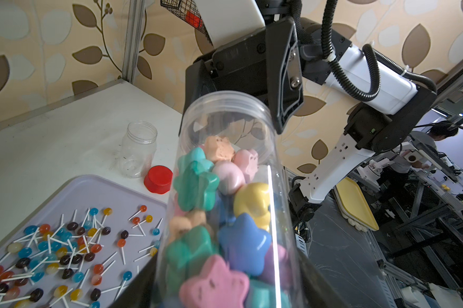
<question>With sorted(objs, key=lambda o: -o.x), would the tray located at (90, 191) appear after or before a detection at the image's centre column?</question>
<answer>after</answer>
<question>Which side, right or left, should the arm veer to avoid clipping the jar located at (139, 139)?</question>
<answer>right</answer>
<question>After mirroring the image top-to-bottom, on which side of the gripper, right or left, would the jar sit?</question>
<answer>left</answer>
